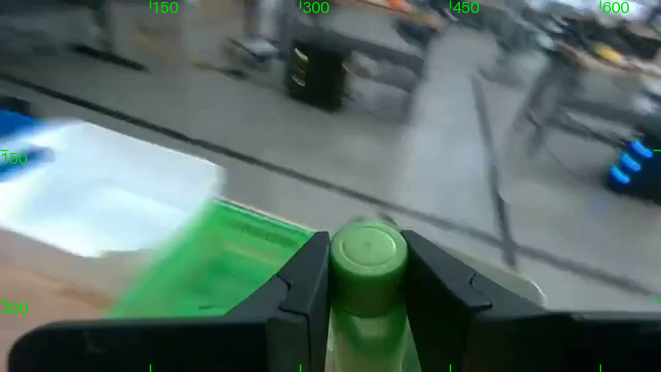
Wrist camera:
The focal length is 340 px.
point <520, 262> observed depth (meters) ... 1.8
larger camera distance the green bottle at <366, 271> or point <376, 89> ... point <376, 89>
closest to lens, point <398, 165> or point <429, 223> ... point <429, 223>
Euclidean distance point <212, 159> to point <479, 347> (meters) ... 2.1
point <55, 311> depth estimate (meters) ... 0.3
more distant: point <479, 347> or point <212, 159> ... point <212, 159>
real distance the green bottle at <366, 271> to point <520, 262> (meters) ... 2.0
